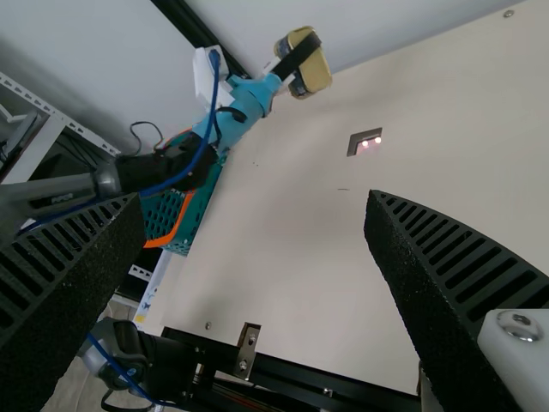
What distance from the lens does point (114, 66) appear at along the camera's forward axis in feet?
3.36

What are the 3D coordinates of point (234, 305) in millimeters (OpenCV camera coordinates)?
(-72, 176, 597)

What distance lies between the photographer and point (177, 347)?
0.59 meters

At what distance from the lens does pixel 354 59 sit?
771 mm

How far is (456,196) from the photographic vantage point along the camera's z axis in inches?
17.52

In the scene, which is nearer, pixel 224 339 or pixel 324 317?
pixel 324 317

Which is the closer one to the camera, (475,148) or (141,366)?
(475,148)

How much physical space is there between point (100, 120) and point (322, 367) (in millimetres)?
1293

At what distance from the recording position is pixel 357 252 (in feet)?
1.63

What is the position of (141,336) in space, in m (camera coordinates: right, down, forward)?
(-0.215, 0.209, 0.537)

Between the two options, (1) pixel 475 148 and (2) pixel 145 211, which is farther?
(2) pixel 145 211

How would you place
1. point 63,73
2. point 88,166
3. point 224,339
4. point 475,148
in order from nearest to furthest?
point 475,148 < point 224,339 < point 63,73 < point 88,166

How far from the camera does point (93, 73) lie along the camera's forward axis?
3.551 feet

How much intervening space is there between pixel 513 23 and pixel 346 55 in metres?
0.33

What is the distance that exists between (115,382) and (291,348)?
25.8 cm

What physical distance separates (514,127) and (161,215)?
2.783 feet

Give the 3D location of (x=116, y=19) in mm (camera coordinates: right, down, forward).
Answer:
(-412, -482, 862)

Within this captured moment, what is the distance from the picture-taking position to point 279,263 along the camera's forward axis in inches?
22.87

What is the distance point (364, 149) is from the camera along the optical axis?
0.59 metres

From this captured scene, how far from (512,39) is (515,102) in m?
0.13

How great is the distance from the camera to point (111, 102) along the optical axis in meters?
1.20

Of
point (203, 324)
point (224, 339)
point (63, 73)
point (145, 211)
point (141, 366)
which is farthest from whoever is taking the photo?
point (63, 73)

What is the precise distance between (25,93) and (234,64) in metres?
0.76
